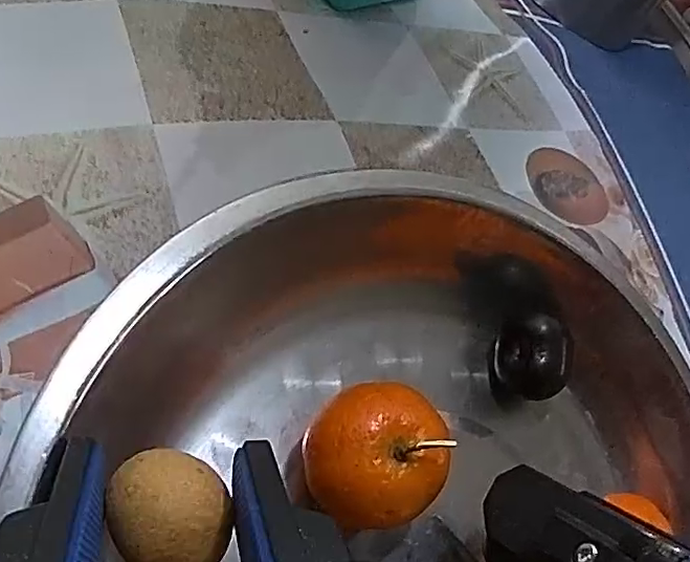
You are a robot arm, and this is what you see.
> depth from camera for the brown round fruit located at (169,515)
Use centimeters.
10.7 cm.
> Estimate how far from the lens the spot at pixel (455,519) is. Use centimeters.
18.0 cm.
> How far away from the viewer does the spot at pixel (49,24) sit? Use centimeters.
19.0 cm.
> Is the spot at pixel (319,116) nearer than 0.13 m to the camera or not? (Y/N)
N.
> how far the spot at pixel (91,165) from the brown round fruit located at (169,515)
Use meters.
0.110 m.
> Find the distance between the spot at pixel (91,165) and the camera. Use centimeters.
17.4 cm.
